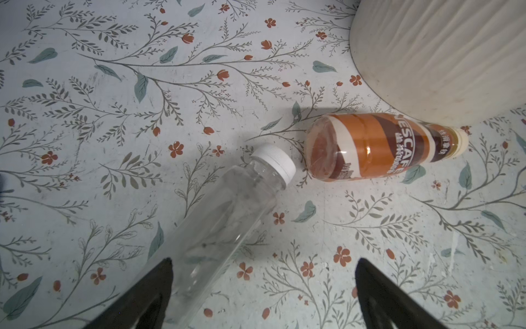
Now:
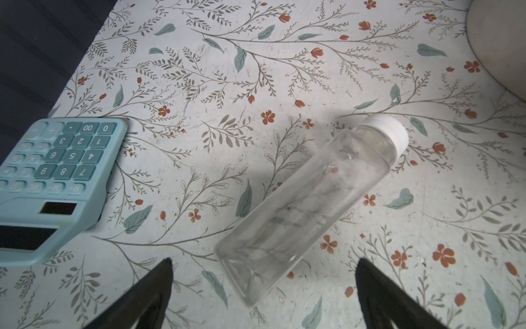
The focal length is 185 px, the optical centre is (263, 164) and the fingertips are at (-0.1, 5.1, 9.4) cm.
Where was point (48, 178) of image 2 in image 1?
out of view
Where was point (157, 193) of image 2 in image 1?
[47, 260]
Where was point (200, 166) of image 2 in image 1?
[101, 217]
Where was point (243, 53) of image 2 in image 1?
[145, 80]
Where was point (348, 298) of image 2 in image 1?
[265, 320]
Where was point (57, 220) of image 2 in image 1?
out of view
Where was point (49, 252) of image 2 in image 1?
out of view
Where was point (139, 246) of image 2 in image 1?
out of view
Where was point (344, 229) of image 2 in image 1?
[258, 252]
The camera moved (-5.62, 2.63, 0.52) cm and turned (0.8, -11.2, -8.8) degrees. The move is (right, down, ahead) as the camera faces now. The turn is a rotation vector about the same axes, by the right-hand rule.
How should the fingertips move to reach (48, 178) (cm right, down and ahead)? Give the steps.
Same point in image 1: out of view, so can't triangulate
Depth ≈ 18.2 cm
Right of the camera ≈ -21.2 cm
Down from the camera ≈ 1.2 cm
From the fingertips = (right, down, depth) − fingertips = (-21.2, 1.2, 18.2) − (-0.1, 5.1, 9.4) = (-21.1, -3.9, 8.8) cm
If I closed now, would that point be between the fingertips? no
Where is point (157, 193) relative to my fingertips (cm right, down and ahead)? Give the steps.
Same point in image 1: (47, 260)
Lens distortion: small
Corrected for the turn = (47, 260) rotated by (-0.8, 11.2, 8.8) degrees = (107, 220)
Parallax in x = 107 − 157 = -50 px
Pixels from centre = 107 − 263 = -156 px
Depth = (focal length × move right − pixels from centre × move ahead) / parallax = (185 × (-5.62) − (-156) × 0.52) / (-50) = (-1039.7 − (-81.12)) / (-50) = -958.58 / (-50) = 19.2 cm
Right of the camera ≈ -11.0 cm
Down from the camera ≈ 2.8 cm
From the fingertips = (right, down, depth) − fingertips = (-11.0, 2.8, 19.2) − (-0.1, 5.1, 9.4) = (-10.9, -2.3, 9.8) cm
If I closed now, would that point be between the fingertips? no
